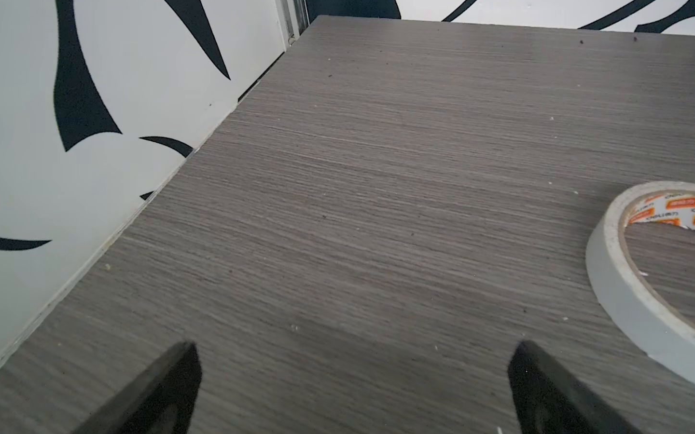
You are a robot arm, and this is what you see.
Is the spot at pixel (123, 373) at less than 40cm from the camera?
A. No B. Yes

B.

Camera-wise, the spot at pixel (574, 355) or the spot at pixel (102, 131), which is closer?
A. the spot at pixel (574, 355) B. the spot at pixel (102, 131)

A.

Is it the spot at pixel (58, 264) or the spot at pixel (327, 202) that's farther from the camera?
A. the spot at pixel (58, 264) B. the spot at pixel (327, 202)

A.

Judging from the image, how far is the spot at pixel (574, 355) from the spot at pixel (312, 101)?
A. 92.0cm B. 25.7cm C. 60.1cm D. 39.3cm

B.

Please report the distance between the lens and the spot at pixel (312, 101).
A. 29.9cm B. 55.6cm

A.

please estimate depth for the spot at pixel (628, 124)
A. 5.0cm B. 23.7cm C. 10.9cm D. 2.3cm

B.

